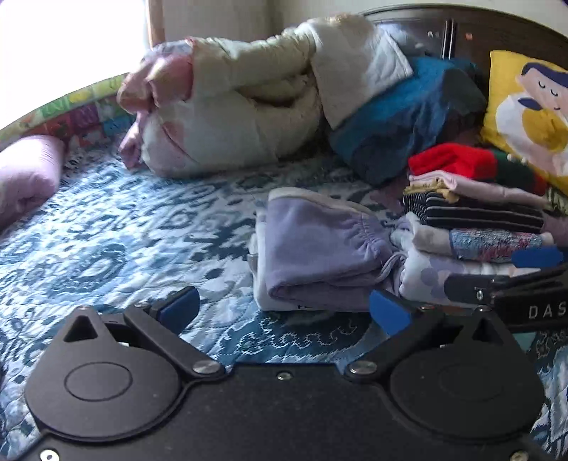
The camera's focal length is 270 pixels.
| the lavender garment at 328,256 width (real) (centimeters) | 15.8 |
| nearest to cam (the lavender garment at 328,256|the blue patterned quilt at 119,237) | lavender garment |
